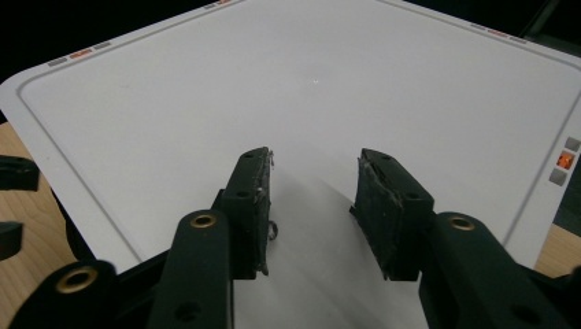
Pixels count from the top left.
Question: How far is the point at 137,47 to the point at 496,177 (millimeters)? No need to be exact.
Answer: 211

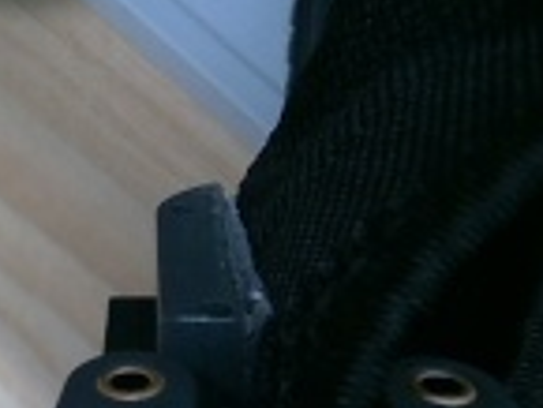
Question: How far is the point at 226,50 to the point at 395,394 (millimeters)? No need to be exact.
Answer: 128

